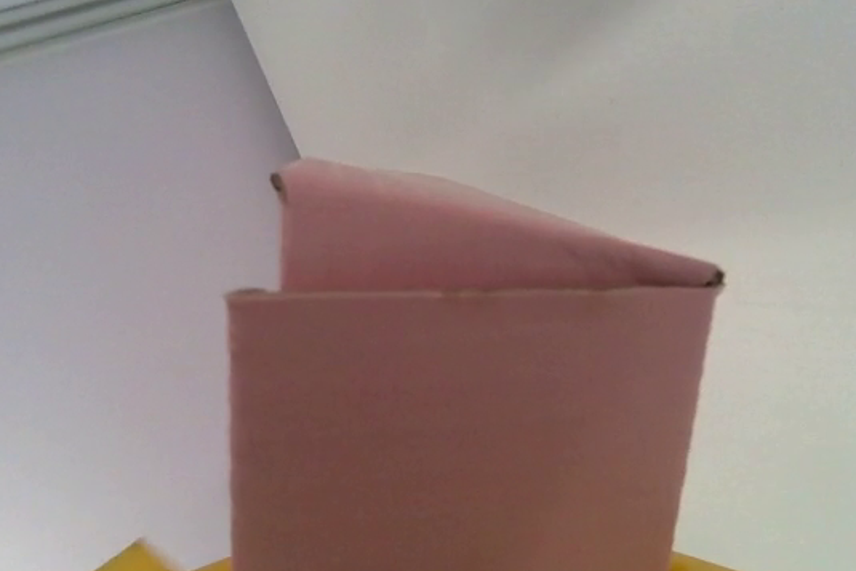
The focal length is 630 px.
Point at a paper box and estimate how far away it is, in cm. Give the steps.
Location: (461, 456)
Endpoints: (231, 423), (677, 509)
Apparent size = sqrt((677 - 231)^2 + (509 - 423)^2) = 454 px
True size ≈ 4.4 cm
Depth = focal length * true size / apparent size = 630 * 4.4 / 454 = 6.1 cm
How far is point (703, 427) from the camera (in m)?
0.30
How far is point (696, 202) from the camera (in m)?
0.24
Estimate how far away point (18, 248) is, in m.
0.68
